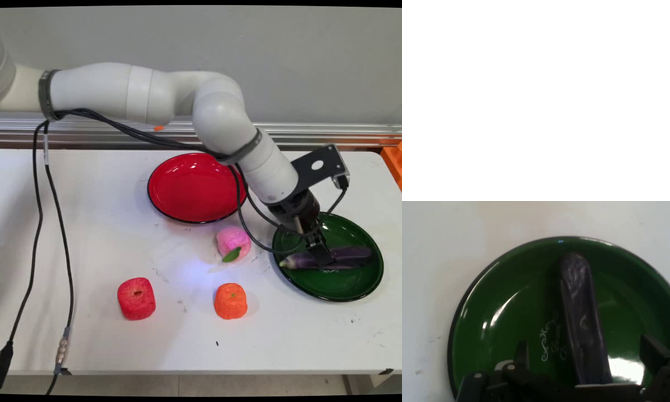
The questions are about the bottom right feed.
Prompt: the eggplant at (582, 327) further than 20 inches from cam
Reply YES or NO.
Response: NO

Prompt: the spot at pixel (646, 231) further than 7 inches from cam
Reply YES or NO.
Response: YES

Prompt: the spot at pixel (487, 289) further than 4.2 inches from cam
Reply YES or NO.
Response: YES

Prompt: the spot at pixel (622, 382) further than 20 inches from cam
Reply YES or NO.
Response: NO

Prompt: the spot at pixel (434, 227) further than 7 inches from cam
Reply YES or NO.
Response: YES

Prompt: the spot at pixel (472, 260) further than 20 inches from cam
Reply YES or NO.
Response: NO

